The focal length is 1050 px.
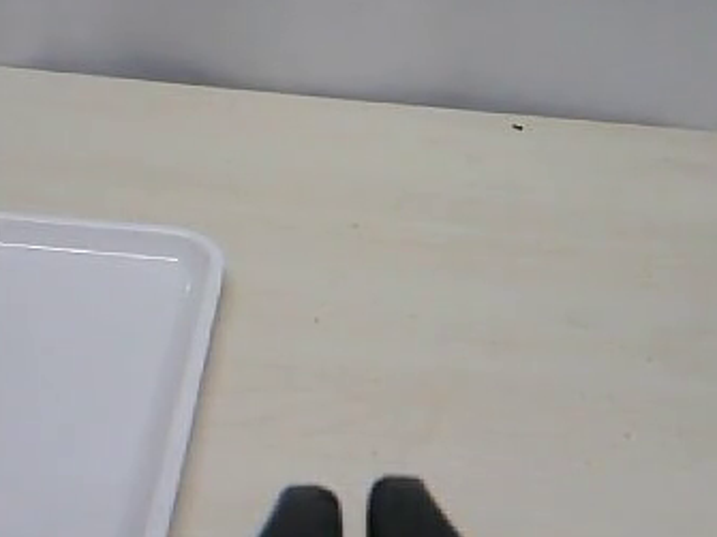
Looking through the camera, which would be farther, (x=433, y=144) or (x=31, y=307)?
(x=433, y=144)

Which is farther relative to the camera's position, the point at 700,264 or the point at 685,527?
the point at 700,264

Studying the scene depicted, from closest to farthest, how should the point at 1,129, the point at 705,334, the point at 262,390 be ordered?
the point at 262,390 → the point at 705,334 → the point at 1,129

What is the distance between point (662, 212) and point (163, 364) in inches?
12.25

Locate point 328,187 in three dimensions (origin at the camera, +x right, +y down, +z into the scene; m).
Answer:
(-0.017, -0.046, 0.605)

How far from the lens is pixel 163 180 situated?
0.59 meters

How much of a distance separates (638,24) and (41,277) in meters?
0.40

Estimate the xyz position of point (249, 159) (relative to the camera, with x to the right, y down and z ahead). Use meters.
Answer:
(-0.065, -0.064, 0.624)

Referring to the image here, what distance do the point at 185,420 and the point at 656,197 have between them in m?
0.34

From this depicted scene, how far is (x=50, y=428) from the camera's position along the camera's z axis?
411mm

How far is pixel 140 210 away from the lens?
56.2cm

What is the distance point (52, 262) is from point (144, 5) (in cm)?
24.8

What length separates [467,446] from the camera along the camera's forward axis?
1.401 feet

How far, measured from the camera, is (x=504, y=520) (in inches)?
15.49

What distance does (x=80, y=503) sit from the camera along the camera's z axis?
38.0 cm

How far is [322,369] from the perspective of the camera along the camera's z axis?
0.46 m

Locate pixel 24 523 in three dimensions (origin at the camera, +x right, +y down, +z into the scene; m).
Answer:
(-0.119, 0.091, 0.370)

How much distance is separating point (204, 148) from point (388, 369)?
0.752ft

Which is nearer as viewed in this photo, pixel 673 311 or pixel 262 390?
pixel 262 390

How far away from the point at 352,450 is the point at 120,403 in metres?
0.10

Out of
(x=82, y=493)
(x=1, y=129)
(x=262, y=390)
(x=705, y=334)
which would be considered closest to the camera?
(x=82, y=493)

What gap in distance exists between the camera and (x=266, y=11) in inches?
27.01

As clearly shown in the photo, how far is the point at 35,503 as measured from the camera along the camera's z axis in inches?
14.88
